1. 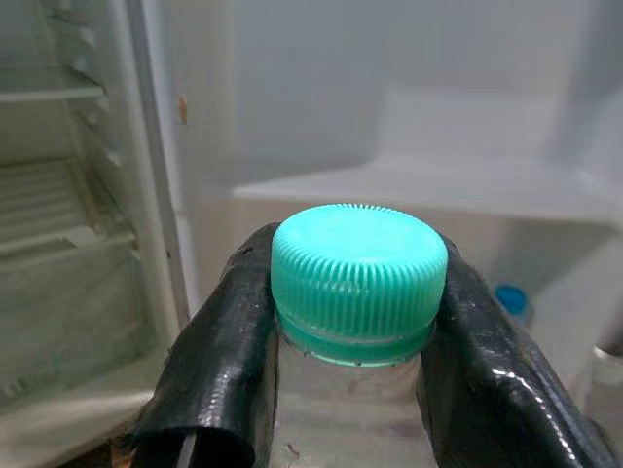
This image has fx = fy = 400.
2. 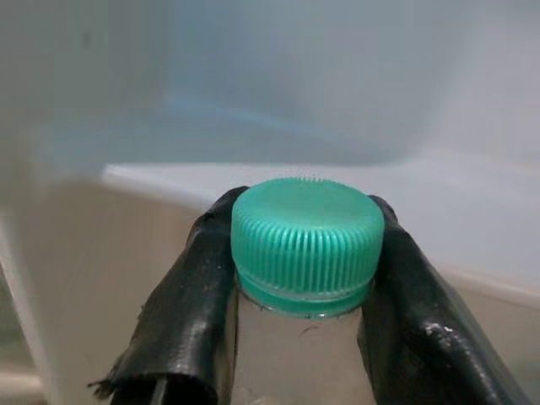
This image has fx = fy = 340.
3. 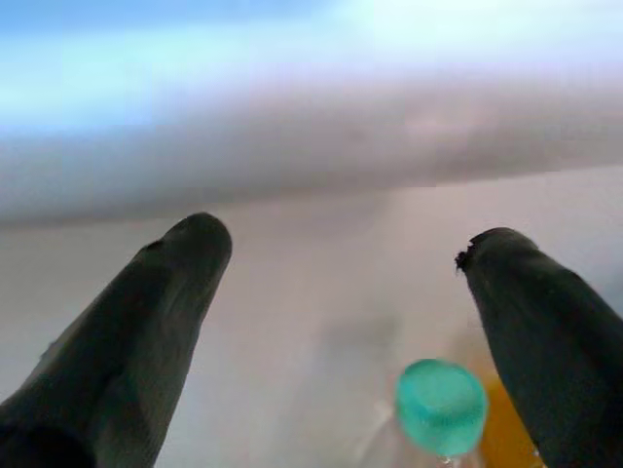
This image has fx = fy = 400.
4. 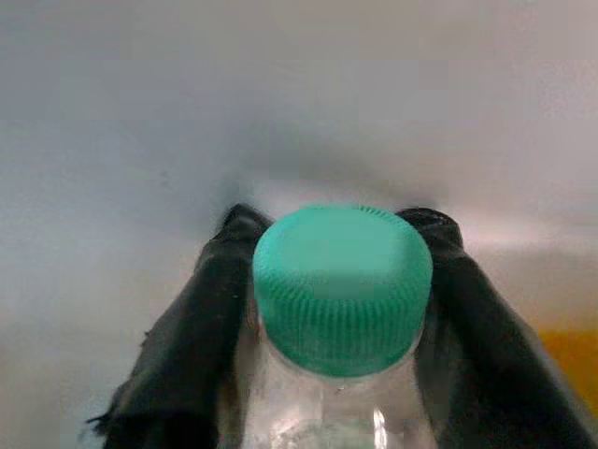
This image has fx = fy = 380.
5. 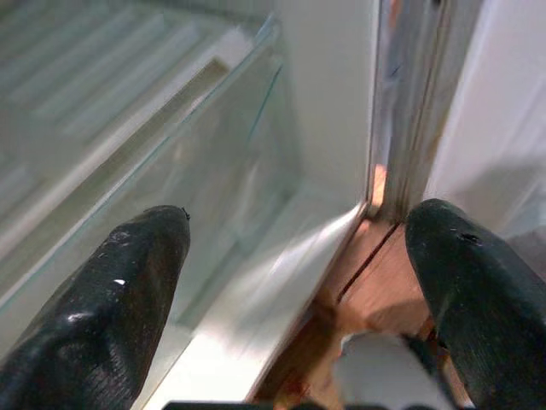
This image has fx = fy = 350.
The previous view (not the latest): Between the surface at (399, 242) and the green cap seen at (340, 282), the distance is 14 millimeters.
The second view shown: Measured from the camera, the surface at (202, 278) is 59 millimeters away.
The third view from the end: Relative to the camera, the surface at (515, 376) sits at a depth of 75 millimeters.
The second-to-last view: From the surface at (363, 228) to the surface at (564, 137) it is 54 millimeters.
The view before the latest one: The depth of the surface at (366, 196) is 93 millimeters.
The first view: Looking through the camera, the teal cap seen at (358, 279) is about 60 millimeters away.
